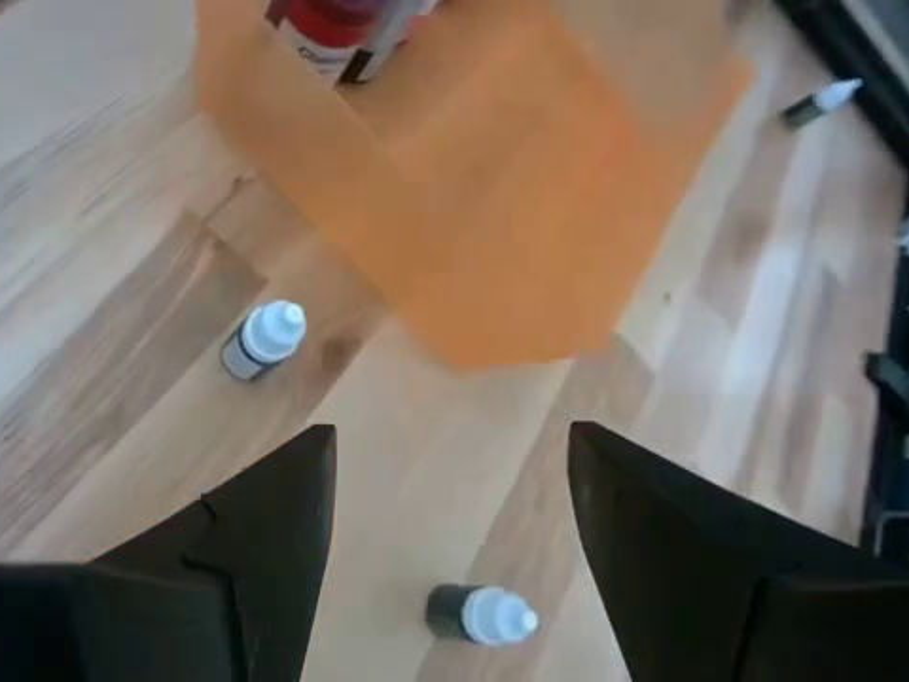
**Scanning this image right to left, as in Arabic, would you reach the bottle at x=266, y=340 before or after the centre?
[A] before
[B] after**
[B]

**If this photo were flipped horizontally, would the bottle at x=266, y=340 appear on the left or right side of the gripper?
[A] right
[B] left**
[A]

